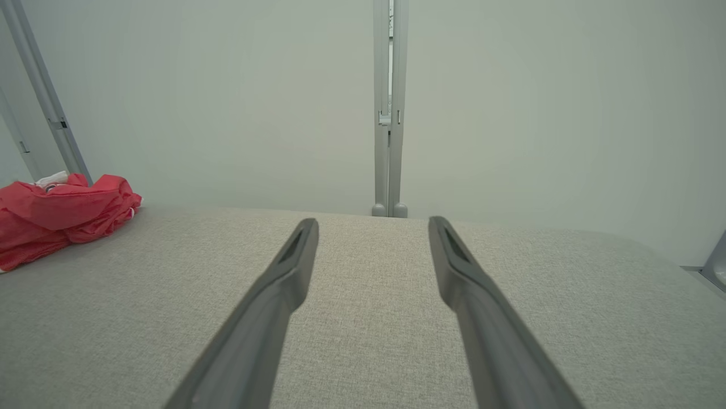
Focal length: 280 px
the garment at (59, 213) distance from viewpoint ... 35 cm
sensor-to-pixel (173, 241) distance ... 40 cm
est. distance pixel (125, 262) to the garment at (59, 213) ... 11 cm
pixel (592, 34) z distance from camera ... 48 cm
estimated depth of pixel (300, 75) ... 62 cm
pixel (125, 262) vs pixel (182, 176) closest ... pixel (125, 262)
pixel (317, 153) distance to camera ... 67 cm
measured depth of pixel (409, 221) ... 47 cm
